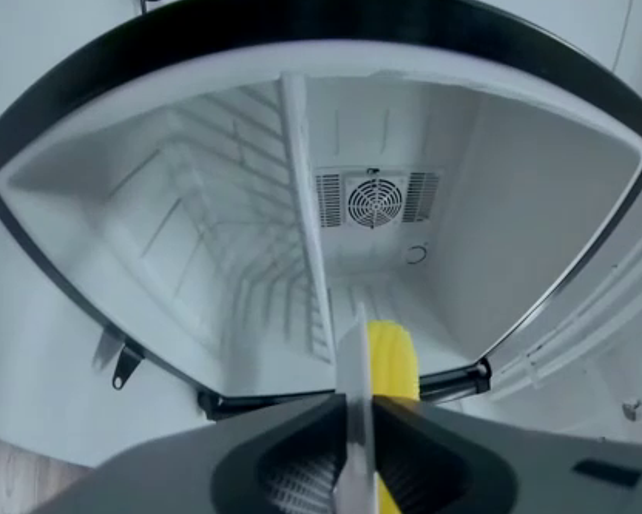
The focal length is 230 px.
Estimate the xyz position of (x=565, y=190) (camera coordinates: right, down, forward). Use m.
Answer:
(0.205, -0.066, 0.133)

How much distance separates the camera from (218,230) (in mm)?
357

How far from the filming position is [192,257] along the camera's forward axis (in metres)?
0.290

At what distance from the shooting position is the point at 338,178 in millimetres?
310

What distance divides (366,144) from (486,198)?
0.551 ft

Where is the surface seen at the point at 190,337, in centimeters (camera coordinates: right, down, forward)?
(-16.0, 9.2, 26.0)

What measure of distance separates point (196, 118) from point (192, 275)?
0.188 meters

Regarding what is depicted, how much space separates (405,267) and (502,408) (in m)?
2.869

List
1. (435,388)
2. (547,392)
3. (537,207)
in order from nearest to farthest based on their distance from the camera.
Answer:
(537,207) → (435,388) → (547,392)

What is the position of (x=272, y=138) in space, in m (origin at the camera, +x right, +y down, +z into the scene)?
(-0.061, -0.142, 0.270)

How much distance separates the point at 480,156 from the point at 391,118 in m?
0.126

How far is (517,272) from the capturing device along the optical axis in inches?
8.00

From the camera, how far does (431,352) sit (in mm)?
325

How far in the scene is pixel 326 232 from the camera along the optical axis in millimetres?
374

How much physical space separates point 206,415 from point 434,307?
1.421 ft

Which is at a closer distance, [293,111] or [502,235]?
[293,111]

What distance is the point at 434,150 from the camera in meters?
0.276

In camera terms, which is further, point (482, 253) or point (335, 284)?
point (335, 284)

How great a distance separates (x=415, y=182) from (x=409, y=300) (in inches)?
8.27

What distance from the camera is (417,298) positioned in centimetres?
39.9

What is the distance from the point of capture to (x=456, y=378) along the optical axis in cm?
30.1

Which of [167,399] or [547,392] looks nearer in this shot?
[167,399]

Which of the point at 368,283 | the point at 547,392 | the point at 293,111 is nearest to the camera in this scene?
the point at 293,111
